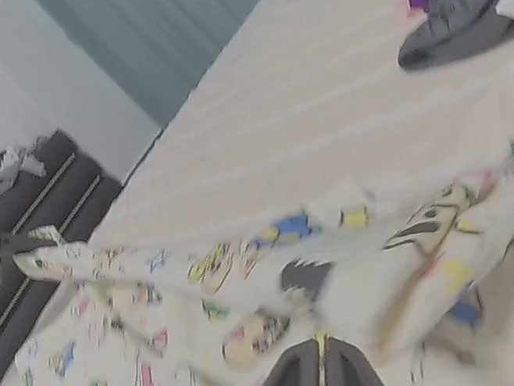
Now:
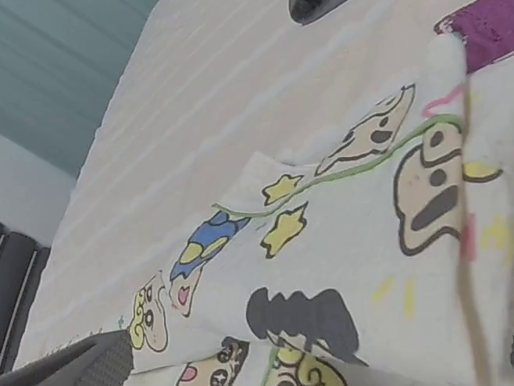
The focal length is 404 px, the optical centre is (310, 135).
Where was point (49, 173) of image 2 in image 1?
[136, 113]
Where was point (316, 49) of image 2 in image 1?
[412, 101]
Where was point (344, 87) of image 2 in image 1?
[426, 147]
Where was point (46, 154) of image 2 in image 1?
[136, 95]
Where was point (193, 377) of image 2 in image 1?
[240, 336]
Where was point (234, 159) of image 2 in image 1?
[318, 173]
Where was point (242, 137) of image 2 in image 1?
[329, 156]
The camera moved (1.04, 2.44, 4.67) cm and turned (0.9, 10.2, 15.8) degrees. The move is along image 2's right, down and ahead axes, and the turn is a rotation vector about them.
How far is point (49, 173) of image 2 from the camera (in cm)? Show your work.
In image 1: (136, 113)
Lens distortion: too large to triangulate
Estimated depth ≈ 207.2 cm
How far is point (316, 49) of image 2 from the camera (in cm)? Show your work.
In image 1: (412, 101)
Lens distortion: small
Without the rotation = (412, 101) rotated by (-0.9, -10.2, -15.8) degrees = (327, 92)
Parallax in y = 92 - 49 = 43 px
Pixels from centre = 92 - 135 = -43 px
Depth = (focal length * move down - pixels from centre * move ahead) / parallax = (404 * 2.44 - (-43) * 4.67) / 43 = (985.76 - (-200.81)) / 43 = 1186.57 / 43 = 27.6 cm
